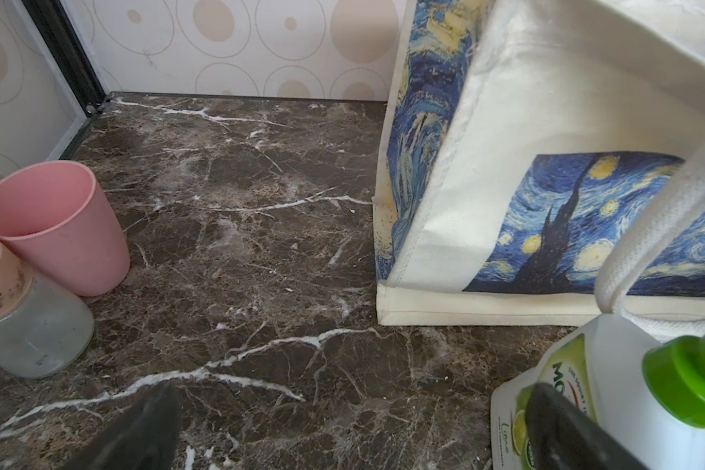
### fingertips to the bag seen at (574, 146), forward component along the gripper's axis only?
Roughly 11.9 cm.

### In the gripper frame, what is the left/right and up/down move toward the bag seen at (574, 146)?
Right by 12.1 cm, up by 3.0 cm.

